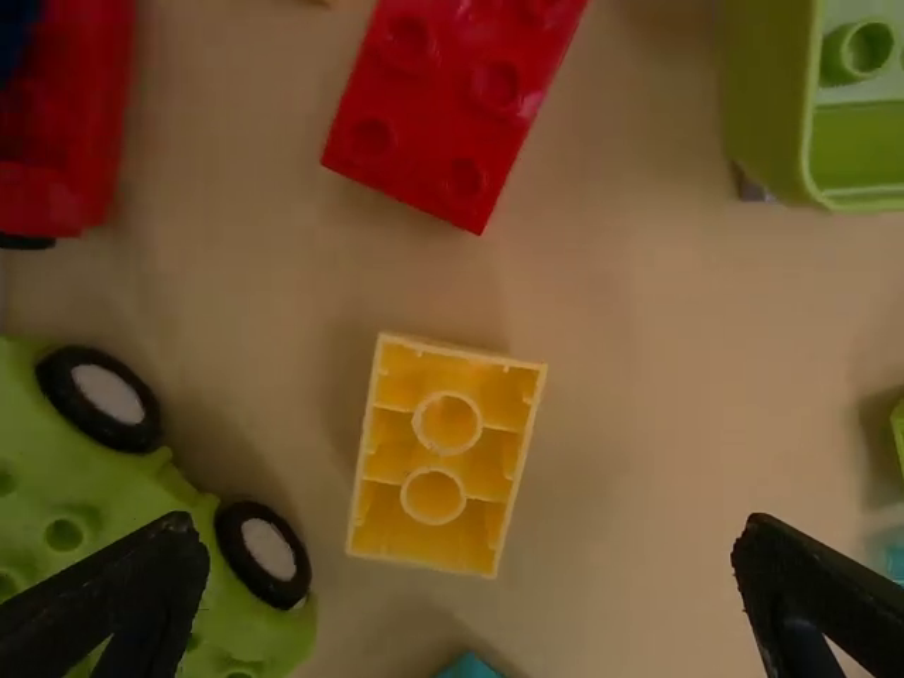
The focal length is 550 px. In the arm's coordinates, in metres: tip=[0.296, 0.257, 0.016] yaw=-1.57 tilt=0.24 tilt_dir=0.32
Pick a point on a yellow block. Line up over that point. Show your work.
Yellow block: at (445, 455)
Spot straight below the gripper: (473, 493)
Offset right in the picture ≈ -0.006 m
Offset up in the picture ≈ 0.008 m
Picture right, in the arm's axes = (cos(yaw), sin(yaw)) = (cos(-1.57), sin(-1.57)) = (0.001, -1.000)
Picture up, in the arm's axes = (-sin(yaw), cos(yaw)) = (1.000, 0.001)
Move = offset right * picture right + offset up * picture up = -0.006 * (0.001, -1.000) + 0.008 * (1.000, 0.001) = (0.008, 0.006) m
New position = tip + move = (0.296, 0.257) + (0.008, 0.006) = (0.304, 0.263) m
Length of the move = sqrt(0.008^2 + 0.006^2) = 0.010 m
Already lined up (within 0.02 m)? 0.010 < 0.02, so yes
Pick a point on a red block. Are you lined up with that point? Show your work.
Red block: at (455, 99)
Spot straight below the gripper: (473, 493)
Offset right in the picture ≈ -0.003 m
Offset up in the picture ≈ 0.075 m
Picture right, in the arm's axes = (cos(yaw), sin(yaw)) = (cos(-1.57), sin(-1.57)) = (0.001, -1.000)
Picture up, in the arm's axes = (-sin(yaw), cos(yaw)) = (1.000, 0.001)
Move = offset right * picture right + offset up * picture up = -0.003 * (0.001, -1.000) + 0.075 * (1.000, 0.001) = (0.075, 0.003) m
New position = tip + move = (0.296, 0.257) + (0.075, 0.003) = (0.371, 0.260) m
Length of the move = sqrt(0.075^2 + 0.003^2) = 0.075 m
Lined up (within 0.02 m)? 0.075 >= 0.02, so no
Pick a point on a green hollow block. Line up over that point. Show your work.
Green hollow block: at (777, 115)
Spot straight below the gripper: (473, 493)
Offset right in the picture ≈ 0.050 m
Offset up in the picture ≈ 0.071 m
Picture right, in the arm's axes = (cos(yaw), sin(yaw)) = (cos(-1.57), sin(-1.57)) = (0.001, -1.000)
Picture up, in the arm's axes = (-sin(yaw), cos(yaw)) = (1.000, 0.001)
Move = offset right * picture right + offset up * picture up = 0.050 * (0.001, -1.000) + 0.071 * (1.000, 0.001) = (0.071, -0.050) m
New position = tip + move = (0.296, 0.257) + (0.071, -0.050) = (0.367, 0.207) m
Length of the move = sqrt(0.071^2 + (-0.050)^2) = 0.087 m
Already lined up (within 0.02 m)? 0.087 >= 0.02, so no
